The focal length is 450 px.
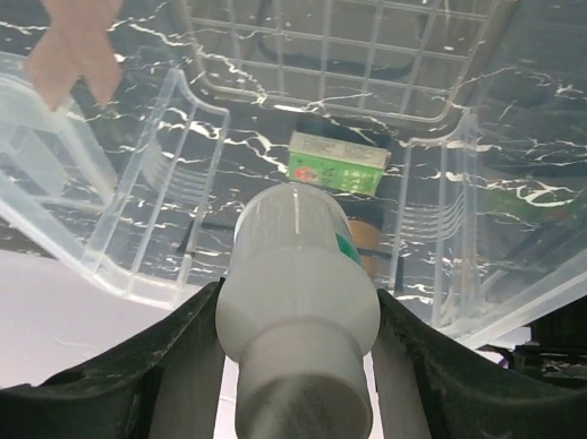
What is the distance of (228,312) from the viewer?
0.115m

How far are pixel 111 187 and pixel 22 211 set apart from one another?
279 mm

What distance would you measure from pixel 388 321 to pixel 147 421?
0.061 meters

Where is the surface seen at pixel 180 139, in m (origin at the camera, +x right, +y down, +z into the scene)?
(-0.077, -0.055, 0.308)

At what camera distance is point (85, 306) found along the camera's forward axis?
2.160 ft

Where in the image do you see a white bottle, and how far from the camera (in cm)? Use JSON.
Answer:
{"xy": [297, 320], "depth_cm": 10.5}

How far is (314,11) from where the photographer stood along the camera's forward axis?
0.195 meters

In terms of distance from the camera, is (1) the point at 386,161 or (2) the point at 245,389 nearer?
(2) the point at 245,389

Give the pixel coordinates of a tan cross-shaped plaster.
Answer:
(69, 19)

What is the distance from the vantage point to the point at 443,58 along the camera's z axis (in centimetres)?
20.3

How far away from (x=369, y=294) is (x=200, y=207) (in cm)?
30.4

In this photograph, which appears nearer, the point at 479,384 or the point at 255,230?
the point at 479,384

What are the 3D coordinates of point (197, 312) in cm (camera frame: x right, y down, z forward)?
(-2.4, 2.3, 11.0)

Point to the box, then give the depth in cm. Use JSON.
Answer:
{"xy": [143, 224], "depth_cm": 46.7}

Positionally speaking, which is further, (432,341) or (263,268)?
(263,268)

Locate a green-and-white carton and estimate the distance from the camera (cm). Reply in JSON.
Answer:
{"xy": [339, 162], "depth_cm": 26.4}

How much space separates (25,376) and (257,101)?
0.583 metres

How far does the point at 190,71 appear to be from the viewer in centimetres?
24.5

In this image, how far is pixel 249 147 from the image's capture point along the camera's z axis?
0.300 metres

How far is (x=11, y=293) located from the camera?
2.187ft

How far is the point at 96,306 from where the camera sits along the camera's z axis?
65.8cm
